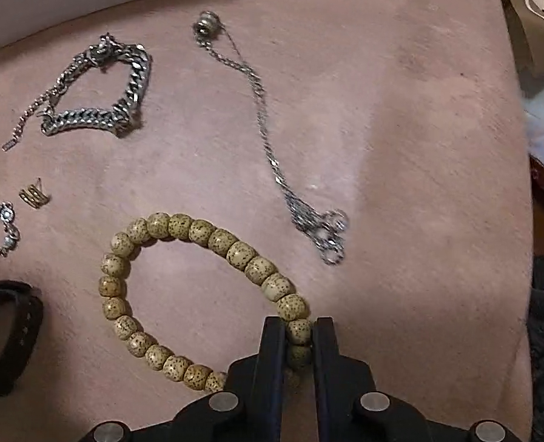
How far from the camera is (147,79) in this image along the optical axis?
15.3cm

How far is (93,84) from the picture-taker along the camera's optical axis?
6.15 inches

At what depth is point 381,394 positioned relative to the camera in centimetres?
7.6

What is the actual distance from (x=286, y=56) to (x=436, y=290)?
0.112 meters

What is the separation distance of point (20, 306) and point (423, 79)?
0.639ft

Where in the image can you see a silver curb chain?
(117, 94)

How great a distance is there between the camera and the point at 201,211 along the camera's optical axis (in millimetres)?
141

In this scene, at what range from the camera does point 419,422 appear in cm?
6.5

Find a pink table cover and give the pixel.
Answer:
(421, 76)

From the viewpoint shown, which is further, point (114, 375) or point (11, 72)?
point (11, 72)

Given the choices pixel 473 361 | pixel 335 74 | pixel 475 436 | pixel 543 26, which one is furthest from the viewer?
pixel 543 26

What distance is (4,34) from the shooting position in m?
0.158

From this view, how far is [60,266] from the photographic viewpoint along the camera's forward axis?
0.472 ft

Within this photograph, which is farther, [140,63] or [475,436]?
[140,63]

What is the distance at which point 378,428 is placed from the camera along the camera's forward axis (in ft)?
0.218

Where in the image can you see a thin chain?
(270, 148)

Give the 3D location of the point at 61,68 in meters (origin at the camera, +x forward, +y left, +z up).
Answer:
(0.161, 0.110, 0.079)

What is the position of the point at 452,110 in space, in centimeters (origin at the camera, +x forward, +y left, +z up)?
(13.8, -7.4, 4.7)

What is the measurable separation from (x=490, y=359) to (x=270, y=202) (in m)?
0.106

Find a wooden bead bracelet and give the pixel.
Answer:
(155, 224)

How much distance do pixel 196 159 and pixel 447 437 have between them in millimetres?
126
